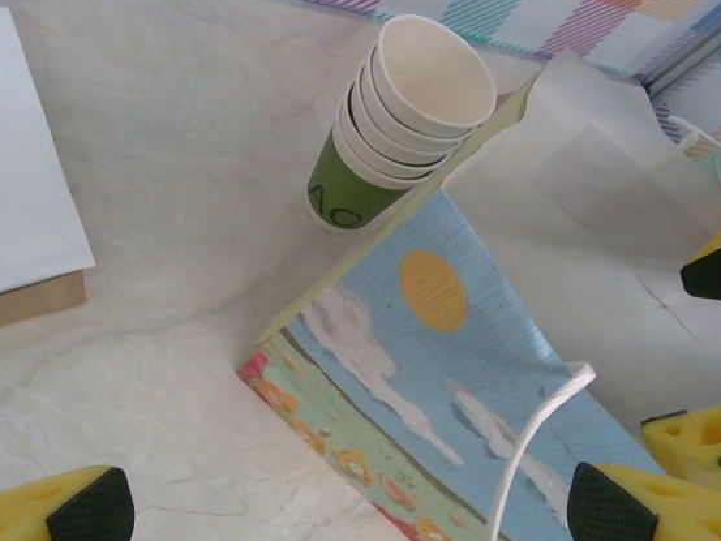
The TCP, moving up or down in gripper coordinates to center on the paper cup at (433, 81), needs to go 5 cm up.
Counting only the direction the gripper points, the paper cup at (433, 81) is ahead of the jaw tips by 31 cm.
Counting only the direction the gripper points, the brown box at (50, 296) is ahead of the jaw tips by 22 cm.
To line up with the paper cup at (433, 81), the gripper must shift right.
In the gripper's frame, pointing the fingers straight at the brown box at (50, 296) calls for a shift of 18 cm to the left and 7 cm down.
